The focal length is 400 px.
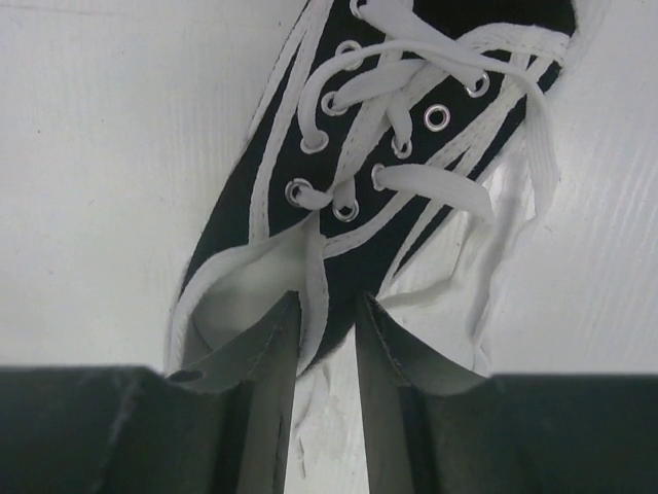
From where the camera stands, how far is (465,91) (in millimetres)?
130

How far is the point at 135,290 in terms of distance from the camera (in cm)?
23.4

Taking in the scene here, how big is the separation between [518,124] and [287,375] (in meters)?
0.111

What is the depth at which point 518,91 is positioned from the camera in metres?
0.130

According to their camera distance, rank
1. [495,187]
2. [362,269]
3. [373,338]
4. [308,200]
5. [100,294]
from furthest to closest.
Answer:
[100,294]
[495,187]
[362,269]
[308,200]
[373,338]

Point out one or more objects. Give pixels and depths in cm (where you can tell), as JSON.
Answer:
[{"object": "black tongue", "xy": [334, 298], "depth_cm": 14.4}, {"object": "sneaker", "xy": [355, 258], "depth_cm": 13.9}, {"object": "laces", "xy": [401, 46]}]

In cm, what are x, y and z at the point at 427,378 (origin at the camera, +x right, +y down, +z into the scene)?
(1.8, 2.4, 7.1)

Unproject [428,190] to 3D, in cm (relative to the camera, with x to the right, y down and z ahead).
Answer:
(3.2, -1.7, 12.7)

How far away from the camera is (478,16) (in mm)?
125

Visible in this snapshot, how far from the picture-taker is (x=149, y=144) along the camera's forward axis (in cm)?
20.3

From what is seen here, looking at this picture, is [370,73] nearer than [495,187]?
Yes

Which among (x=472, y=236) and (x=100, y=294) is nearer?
(x=472, y=236)

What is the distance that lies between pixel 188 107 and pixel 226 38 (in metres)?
0.037

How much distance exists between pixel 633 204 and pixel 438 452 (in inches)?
7.46

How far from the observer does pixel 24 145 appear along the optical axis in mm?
214

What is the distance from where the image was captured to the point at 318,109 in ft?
0.394

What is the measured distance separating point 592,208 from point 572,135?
3.6cm

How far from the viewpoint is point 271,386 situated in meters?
0.078
